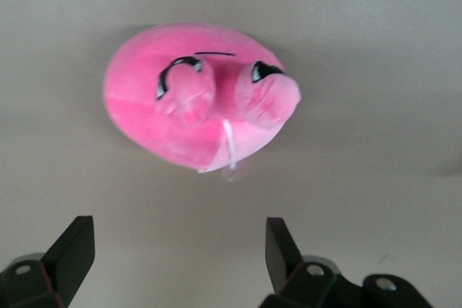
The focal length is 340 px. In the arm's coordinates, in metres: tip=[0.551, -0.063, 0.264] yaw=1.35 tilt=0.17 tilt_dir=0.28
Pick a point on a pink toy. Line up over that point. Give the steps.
Pink toy: at (196, 92)
Where the gripper would land: (175, 146)
Error right in the image ~ 0.016 m
Error up in the image ~ 0.058 m
Image right, in the arm's axes = (cos(yaw), sin(yaw)) = (cos(1.35), sin(1.35)) = (0.219, 0.976)
Image up, in the arm's axes = (-sin(yaw), cos(yaw)) = (-0.976, 0.219)
Move = error right * image right + error up * image up = 0.016 * (0.219, 0.976) + 0.058 * (-0.976, 0.219) = (-0.053, 0.028) m
Goal = tip + move = (0.551, -0.063) + (-0.053, 0.028) = (0.498, -0.035) m
Length of the move = sqrt((-0.053)**2 + 0.028**2) = 0.060 m
Lined up already (within 0.02 m)? 0.060 >= 0.02, so no
